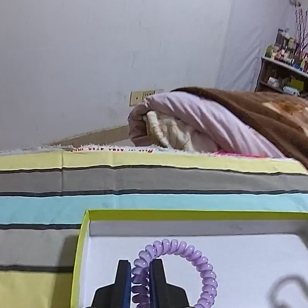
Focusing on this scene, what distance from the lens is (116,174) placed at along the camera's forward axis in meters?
0.31

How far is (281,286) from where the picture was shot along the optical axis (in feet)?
0.61

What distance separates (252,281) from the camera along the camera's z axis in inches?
7.52

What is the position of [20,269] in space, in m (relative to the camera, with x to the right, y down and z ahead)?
(-0.118, 0.097, 0.168)

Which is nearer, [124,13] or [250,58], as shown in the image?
[124,13]

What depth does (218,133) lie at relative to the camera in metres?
0.57

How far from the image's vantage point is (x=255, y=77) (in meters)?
2.18

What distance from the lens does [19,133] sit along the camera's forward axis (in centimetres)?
107.6

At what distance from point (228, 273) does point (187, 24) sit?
1555mm

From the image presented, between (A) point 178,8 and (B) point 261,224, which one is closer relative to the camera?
(B) point 261,224

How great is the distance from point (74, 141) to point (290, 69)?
6.765 feet

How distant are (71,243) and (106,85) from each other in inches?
46.70

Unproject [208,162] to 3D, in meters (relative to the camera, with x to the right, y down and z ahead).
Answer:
(0.085, 0.011, 0.370)

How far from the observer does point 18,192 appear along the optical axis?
0.25m

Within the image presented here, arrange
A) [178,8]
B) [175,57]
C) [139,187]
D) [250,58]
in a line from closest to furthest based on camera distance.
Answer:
[139,187] < [178,8] < [175,57] < [250,58]

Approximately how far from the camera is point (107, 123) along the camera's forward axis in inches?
55.20

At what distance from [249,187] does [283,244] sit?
106mm
